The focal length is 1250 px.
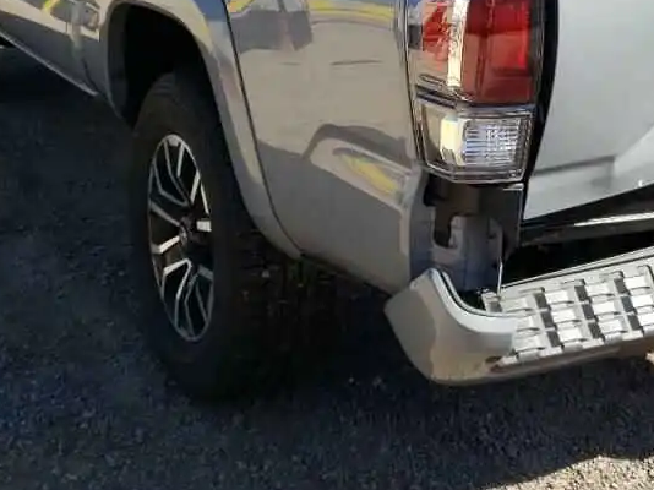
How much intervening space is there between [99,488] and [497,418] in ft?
3.70

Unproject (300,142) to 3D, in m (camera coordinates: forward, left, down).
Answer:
(2.98, 0.06, -0.24)

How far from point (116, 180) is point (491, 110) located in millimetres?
3593

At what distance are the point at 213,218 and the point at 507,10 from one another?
1.30m

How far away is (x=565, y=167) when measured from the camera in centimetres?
255

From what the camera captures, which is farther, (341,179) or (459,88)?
(341,179)

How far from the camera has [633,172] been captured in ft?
8.65

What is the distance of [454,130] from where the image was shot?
2.46 metres

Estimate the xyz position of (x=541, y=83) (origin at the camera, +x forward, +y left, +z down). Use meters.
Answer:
(2.45, -0.43, -0.32)

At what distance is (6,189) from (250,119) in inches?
111

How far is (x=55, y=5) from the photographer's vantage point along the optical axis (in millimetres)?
4771

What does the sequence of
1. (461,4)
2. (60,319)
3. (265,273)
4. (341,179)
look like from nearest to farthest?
(461,4), (341,179), (265,273), (60,319)

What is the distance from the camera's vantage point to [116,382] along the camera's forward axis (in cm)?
397

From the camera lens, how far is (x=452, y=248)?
2.59 meters

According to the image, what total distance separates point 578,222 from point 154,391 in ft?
5.57

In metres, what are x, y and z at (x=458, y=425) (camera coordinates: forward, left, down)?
(3.66, -0.38, 0.52)

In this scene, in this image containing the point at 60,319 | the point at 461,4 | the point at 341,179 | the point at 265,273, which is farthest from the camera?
the point at 60,319

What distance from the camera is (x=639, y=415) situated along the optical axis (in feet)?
12.1

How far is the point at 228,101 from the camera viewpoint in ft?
10.7

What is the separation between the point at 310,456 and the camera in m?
3.54

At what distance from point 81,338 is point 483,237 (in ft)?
6.71

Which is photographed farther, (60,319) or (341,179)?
(60,319)

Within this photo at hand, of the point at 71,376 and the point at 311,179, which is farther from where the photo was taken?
the point at 71,376
